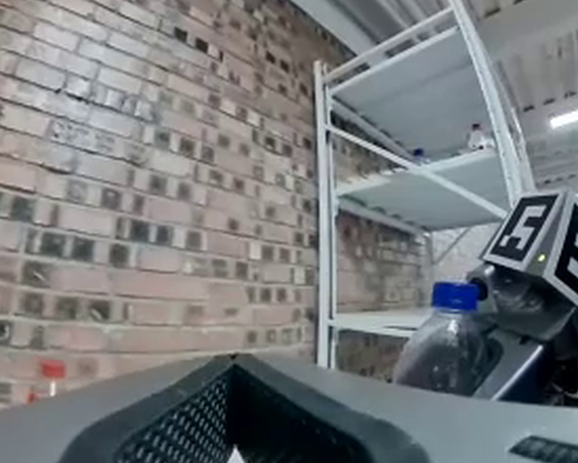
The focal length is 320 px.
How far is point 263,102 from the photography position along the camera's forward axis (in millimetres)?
1030

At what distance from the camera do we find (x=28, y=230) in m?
0.503

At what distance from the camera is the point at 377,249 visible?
1.435m

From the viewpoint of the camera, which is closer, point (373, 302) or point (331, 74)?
point (331, 74)

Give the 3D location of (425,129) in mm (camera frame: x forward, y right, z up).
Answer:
(1514, 696, 492)

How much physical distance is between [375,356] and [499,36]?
2.254 meters

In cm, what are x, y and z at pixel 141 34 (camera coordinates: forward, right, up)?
(71.6, -39.8, 54.5)

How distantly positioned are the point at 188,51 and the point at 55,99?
0.435 m

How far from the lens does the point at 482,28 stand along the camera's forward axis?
1.942m

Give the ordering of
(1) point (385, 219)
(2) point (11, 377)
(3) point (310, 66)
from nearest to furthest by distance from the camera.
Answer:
(2) point (11, 377) → (3) point (310, 66) → (1) point (385, 219)

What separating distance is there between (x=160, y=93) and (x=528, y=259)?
0.841 metres

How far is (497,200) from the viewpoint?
1173mm

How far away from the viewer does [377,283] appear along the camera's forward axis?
140.6 cm

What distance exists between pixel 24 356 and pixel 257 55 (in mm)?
1132

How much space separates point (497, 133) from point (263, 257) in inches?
28.09

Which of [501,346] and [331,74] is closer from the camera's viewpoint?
[501,346]

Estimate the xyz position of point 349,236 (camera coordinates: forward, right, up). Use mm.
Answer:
(1289, 244, -23)

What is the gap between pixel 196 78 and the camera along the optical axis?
838mm

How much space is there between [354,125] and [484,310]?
1.342 metres

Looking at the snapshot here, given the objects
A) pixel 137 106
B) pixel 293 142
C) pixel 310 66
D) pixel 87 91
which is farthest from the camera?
pixel 310 66

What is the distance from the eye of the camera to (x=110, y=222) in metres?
0.631

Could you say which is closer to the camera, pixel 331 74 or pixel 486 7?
pixel 331 74

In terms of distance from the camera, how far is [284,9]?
47.97 inches
